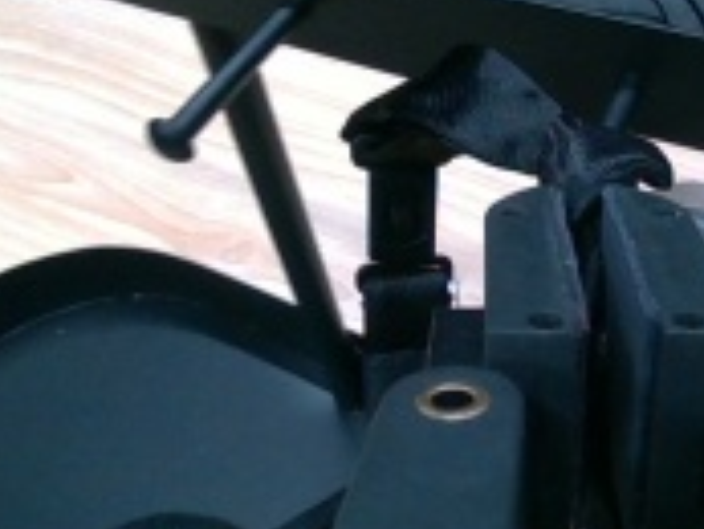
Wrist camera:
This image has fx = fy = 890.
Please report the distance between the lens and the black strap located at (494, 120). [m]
approximately 0.133 m
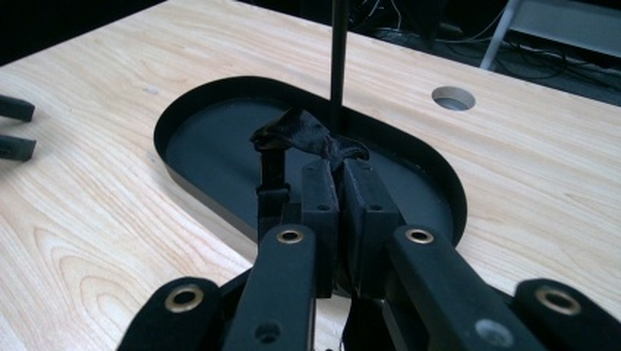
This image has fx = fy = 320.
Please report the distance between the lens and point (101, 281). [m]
approximately 0.232 m
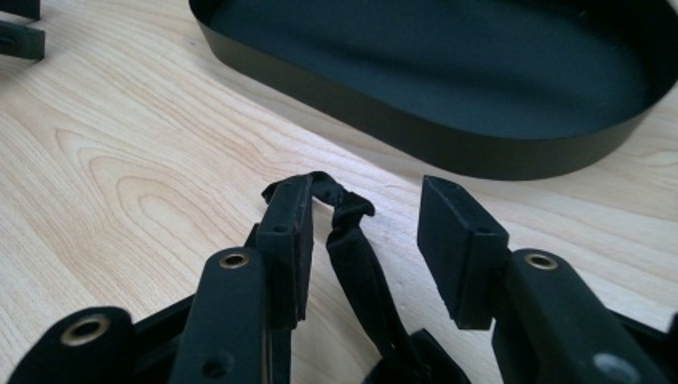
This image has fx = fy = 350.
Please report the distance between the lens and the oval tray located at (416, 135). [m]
approximately 0.158 m
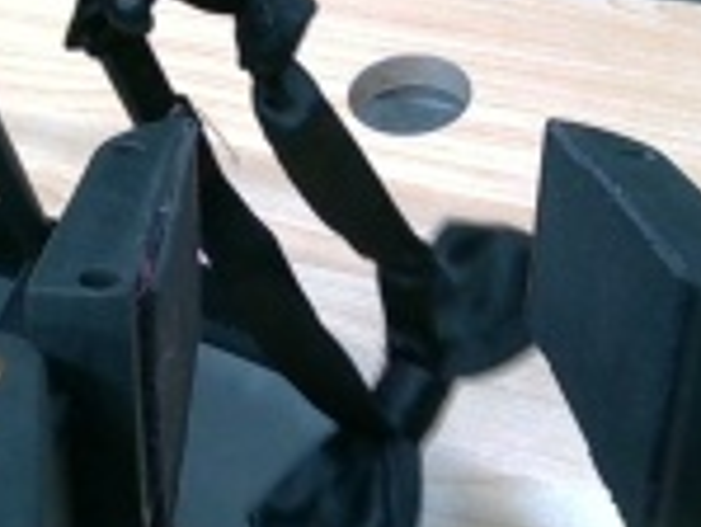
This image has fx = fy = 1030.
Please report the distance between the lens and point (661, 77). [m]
approximately 0.404 m
